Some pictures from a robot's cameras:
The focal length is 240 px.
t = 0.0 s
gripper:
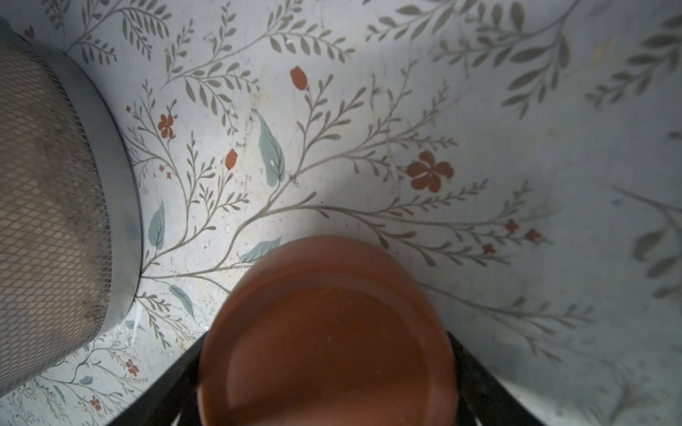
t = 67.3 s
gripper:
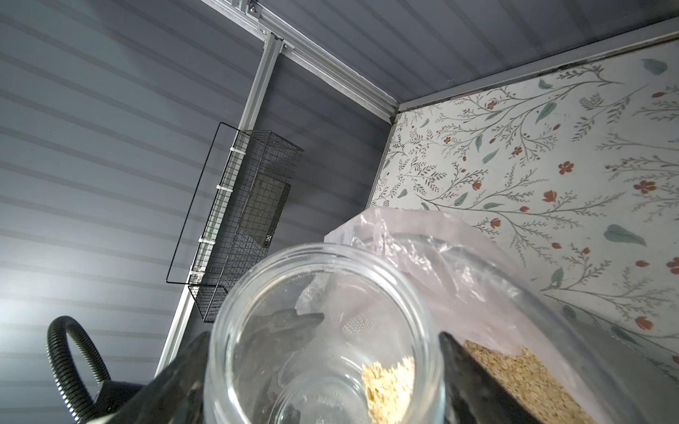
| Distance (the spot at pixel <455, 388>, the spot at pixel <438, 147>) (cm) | 53.3 |
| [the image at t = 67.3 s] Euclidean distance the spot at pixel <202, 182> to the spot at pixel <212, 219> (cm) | 8.3 |
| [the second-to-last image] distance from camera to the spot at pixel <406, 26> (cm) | 8.4 |
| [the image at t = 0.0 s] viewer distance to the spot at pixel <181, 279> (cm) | 15.0 |
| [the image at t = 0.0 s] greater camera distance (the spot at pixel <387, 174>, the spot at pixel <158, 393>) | spot at pixel <387, 174> |
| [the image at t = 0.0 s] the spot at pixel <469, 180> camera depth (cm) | 8.4 |
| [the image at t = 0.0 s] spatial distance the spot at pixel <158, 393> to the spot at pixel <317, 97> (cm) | 10.6 |
